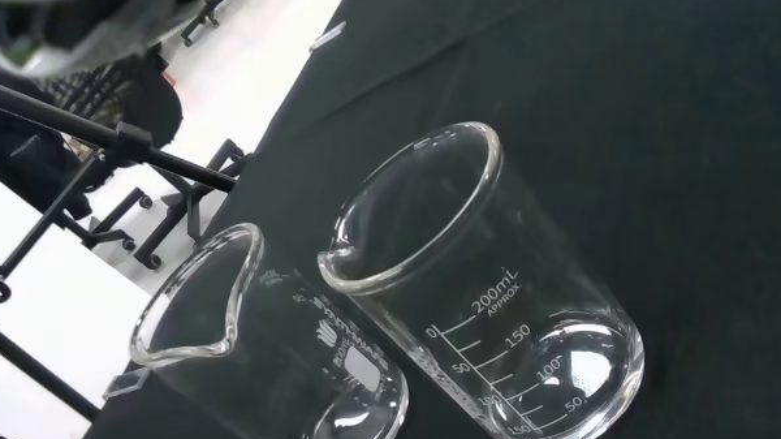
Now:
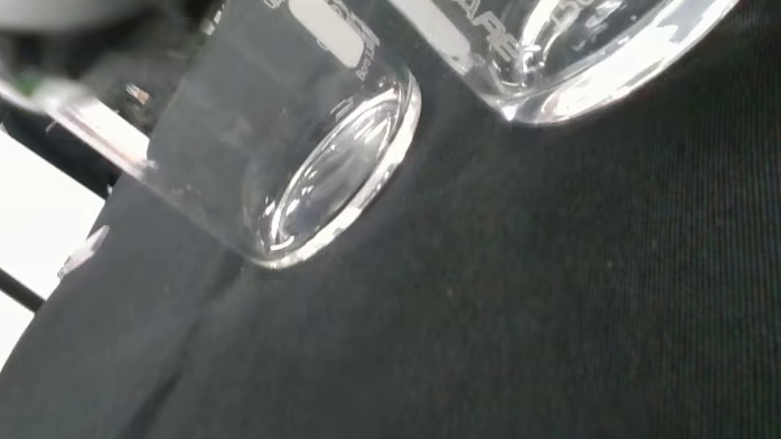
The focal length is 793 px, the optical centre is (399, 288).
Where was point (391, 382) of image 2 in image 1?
out of view
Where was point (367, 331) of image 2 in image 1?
out of view
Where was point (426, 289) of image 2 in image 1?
out of view
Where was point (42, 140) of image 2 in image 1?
[6, 162]
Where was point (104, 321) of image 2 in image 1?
out of view
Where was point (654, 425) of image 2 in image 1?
out of view
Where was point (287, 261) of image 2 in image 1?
out of view
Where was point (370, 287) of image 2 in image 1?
out of view
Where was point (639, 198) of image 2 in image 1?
out of view
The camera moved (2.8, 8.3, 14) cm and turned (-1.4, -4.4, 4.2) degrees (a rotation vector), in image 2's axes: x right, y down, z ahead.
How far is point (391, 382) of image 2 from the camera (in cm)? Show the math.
In image 1: out of view, so can't triangulate
Depth ≈ 13.4 cm
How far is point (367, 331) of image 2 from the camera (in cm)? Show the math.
In image 1: out of view, so can't triangulate
Depth ≈ 15.0 cm
